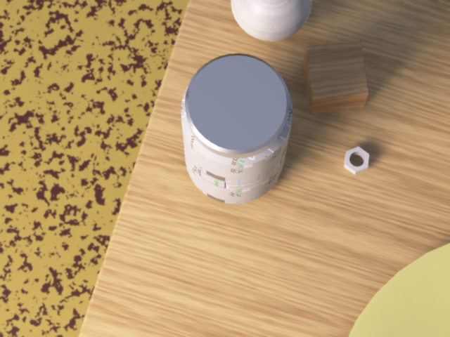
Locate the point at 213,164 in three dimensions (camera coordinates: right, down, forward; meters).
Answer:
(-0.007, -0.002, 0.886)

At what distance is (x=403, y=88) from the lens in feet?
3.320

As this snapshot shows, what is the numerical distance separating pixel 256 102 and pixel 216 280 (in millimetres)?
167

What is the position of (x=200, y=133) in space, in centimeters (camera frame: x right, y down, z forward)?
(-1.5, -2.1, 85.8)

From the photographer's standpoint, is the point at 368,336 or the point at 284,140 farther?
the point at 368,336

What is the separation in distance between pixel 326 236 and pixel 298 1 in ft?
0.537

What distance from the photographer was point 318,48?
97.8 cm

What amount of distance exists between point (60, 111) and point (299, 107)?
3.231 feet

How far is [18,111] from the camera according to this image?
1952mm

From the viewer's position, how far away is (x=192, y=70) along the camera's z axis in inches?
39.93

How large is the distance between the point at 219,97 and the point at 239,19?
13.8 cm

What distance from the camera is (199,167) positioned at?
36.22 inches

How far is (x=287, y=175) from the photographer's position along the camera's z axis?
99.7 centimetres

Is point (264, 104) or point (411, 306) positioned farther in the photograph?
point (411, 306)

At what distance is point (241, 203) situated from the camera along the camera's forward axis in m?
0.985

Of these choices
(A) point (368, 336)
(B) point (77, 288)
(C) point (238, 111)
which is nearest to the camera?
(C) point (238, 111)

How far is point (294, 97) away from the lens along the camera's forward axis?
1010 mm
